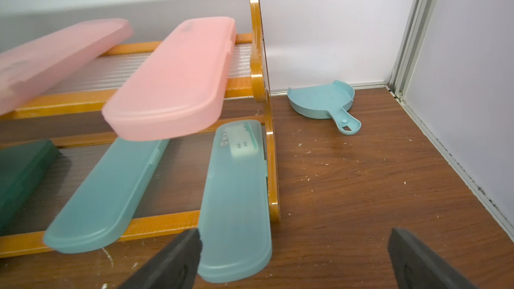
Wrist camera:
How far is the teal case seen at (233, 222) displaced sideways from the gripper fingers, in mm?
Left: 56 mm

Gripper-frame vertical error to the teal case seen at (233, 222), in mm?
Down: 93 mm

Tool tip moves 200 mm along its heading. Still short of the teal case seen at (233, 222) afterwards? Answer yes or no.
No

